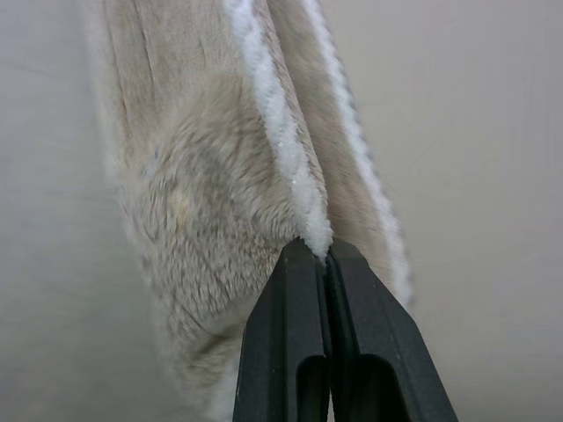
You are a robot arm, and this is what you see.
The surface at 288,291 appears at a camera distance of 69 millimeters.
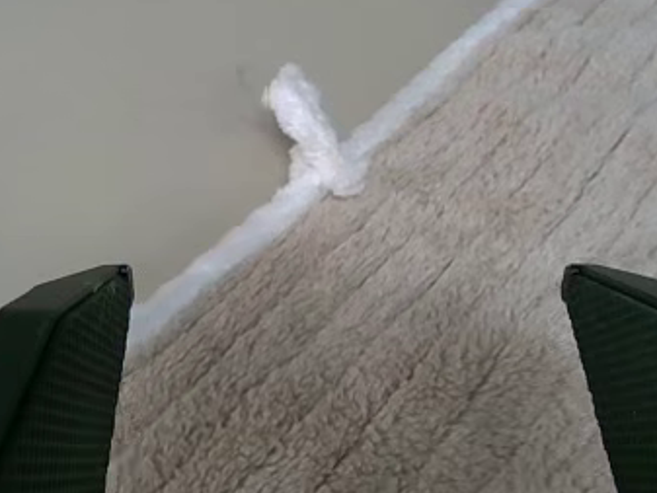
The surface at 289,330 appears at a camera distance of 159 millimeters.
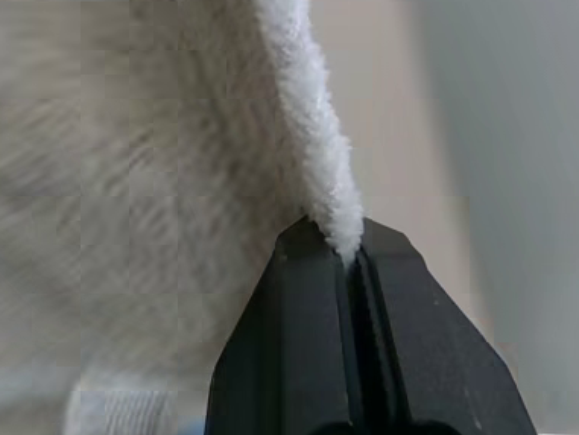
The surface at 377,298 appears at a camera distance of 75 millimeters.
